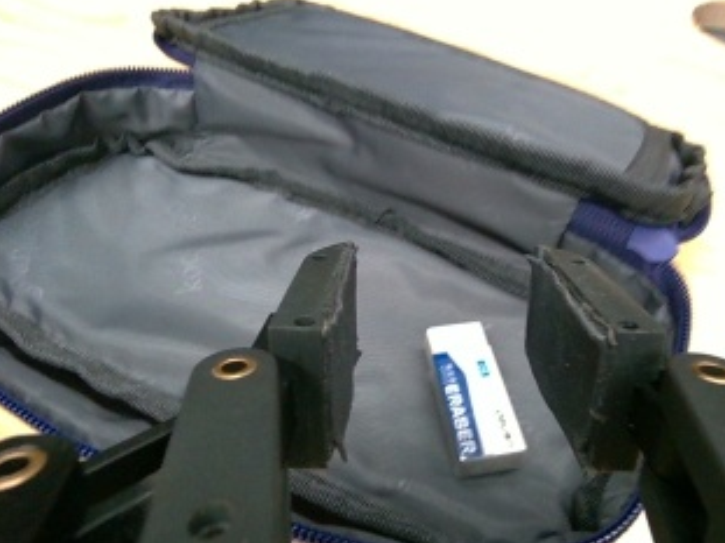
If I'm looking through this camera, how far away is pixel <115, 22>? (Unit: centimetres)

About 28.1 centimetres.

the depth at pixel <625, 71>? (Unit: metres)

Roughly 0.243 metres.

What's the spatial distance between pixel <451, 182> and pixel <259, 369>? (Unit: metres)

They're about 0.111 metres apart.

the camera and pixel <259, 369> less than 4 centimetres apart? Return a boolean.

false

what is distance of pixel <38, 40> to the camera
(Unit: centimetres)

The depth is 27.4 centimetres.

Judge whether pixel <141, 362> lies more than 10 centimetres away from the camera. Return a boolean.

true

